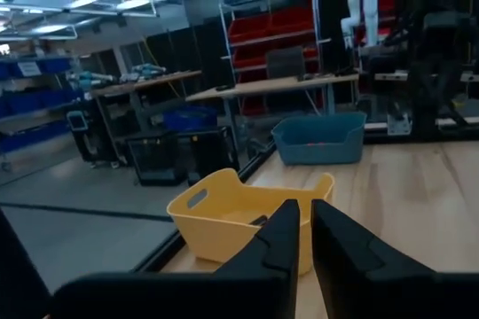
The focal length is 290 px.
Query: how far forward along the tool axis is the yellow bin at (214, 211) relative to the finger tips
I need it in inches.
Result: Approximately 11.8 inches
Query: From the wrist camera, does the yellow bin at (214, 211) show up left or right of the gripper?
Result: Left
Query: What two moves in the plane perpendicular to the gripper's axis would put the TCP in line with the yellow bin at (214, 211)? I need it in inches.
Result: 4.3 inches to the left, then 6.7 inches down
